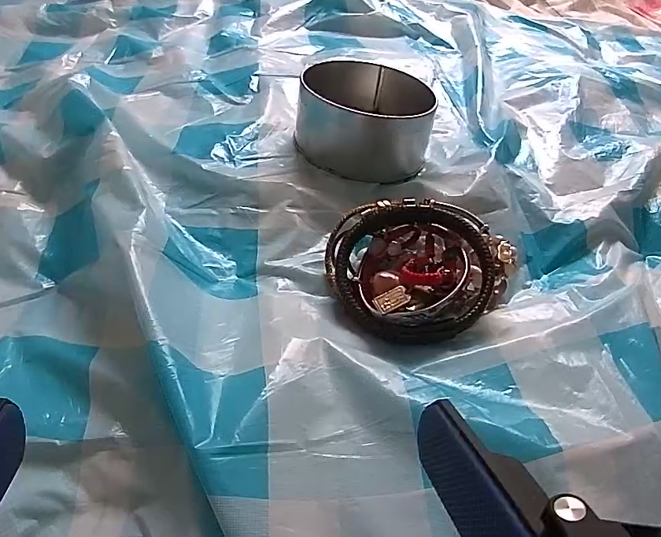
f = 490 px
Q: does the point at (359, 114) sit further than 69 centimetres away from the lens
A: no
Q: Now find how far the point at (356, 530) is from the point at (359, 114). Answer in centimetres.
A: About 23 centimetres.
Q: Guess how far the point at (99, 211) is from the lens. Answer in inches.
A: Maybe 9 inches.
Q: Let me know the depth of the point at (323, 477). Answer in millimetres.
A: Looks like 156 millimetres.
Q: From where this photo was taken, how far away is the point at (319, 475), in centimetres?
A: Somewhere near 16 centimetres.
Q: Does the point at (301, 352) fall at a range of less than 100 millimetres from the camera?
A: no
